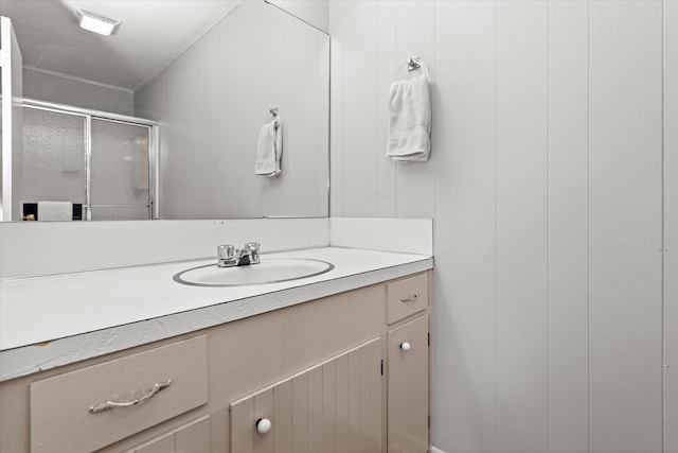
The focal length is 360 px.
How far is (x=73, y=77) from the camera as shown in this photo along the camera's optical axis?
41.7 inches

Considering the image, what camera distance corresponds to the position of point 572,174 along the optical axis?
113 cm

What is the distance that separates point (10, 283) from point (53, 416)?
23.5 inches

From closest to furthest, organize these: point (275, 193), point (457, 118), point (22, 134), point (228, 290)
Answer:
point (228, 290) < point (22, 134) < point (457, 118) < point (275, 193)

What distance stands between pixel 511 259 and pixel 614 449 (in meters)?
0.62

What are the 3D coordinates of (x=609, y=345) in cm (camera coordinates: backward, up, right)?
(-108, -36, 81)

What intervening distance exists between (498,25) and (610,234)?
0.80 metres

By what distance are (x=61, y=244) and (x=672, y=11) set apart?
179cm

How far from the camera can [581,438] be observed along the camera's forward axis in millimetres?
1132

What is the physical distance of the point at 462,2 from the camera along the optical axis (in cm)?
135

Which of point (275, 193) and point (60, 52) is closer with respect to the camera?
point (60, 52)

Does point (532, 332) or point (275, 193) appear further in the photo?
point (275, 193)

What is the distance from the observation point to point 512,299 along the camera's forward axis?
4.12 feet

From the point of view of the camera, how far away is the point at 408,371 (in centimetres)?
128

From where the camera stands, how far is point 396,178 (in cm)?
153

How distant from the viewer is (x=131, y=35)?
3.82ft

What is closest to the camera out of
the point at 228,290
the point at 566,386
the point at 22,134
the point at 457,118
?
the point at 228,290

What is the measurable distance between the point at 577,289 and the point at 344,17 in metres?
1.55

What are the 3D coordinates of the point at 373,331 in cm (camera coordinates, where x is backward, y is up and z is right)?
(-112, -33, 11)

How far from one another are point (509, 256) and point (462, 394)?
56cm

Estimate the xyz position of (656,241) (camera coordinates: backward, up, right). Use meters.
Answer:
(-1.00, -0.04, 0.88)

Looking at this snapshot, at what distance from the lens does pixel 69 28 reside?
41.0 inches

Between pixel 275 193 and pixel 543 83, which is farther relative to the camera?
pixel 275 193
